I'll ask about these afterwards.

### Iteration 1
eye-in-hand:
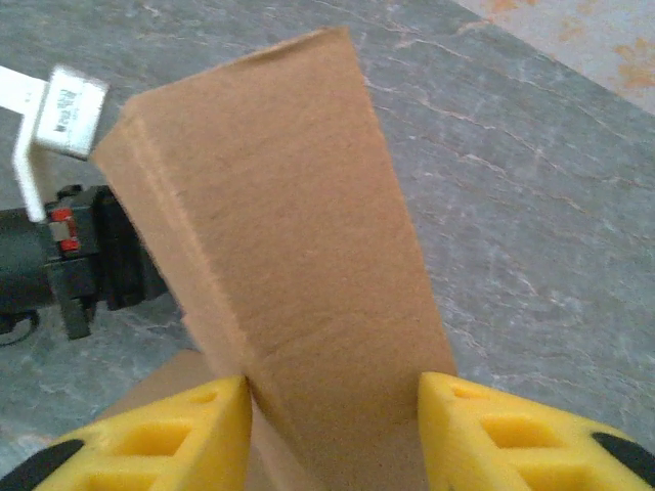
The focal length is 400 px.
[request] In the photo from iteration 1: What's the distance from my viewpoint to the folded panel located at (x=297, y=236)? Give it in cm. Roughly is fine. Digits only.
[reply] 8

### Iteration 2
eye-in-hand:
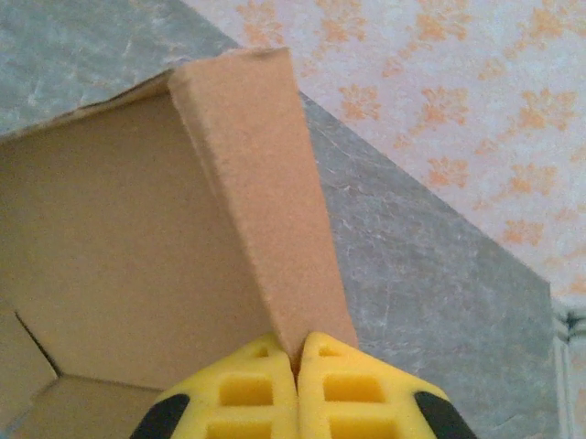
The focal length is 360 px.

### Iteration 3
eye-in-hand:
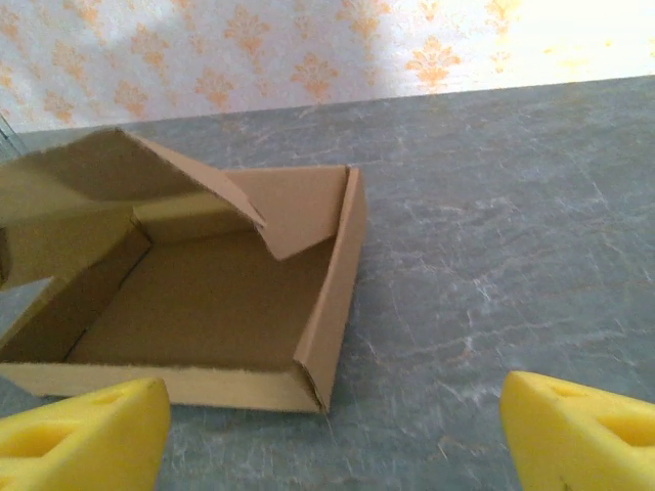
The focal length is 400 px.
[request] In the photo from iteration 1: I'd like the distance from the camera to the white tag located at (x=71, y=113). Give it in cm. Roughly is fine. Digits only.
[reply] 20
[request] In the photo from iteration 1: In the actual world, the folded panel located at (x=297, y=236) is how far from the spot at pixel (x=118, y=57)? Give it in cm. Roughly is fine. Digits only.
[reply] 40
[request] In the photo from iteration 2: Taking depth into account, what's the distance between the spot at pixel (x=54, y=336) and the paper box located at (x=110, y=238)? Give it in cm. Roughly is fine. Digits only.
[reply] 11
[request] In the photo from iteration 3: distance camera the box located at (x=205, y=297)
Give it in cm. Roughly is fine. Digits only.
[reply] 29
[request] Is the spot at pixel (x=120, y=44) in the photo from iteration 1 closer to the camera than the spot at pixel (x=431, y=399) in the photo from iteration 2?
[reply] No.
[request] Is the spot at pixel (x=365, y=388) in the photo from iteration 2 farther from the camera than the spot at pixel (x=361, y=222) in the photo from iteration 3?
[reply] No.
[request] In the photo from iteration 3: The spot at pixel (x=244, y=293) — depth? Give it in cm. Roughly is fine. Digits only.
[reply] 28
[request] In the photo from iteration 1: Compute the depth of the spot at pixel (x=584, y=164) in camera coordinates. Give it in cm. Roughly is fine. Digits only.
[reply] 35
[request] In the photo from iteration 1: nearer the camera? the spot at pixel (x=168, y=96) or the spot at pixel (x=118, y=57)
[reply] spot at pixel (x=168, y=96)
